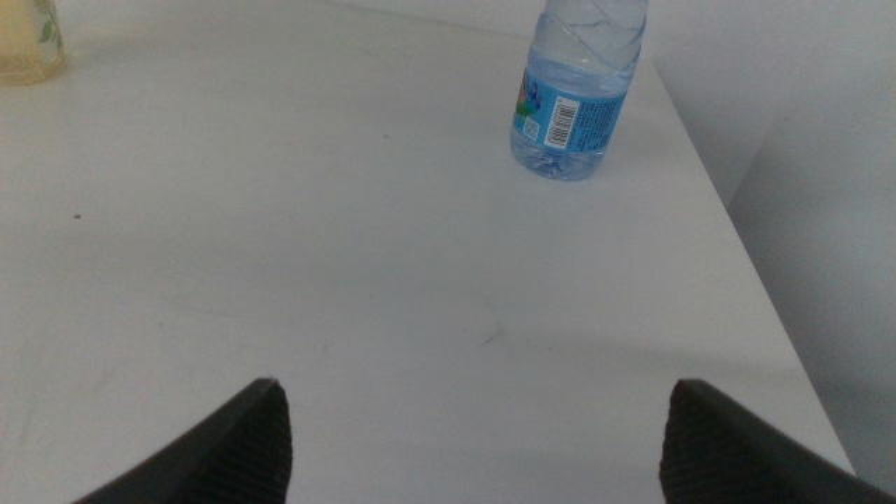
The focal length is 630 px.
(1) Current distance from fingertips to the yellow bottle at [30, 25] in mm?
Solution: 413
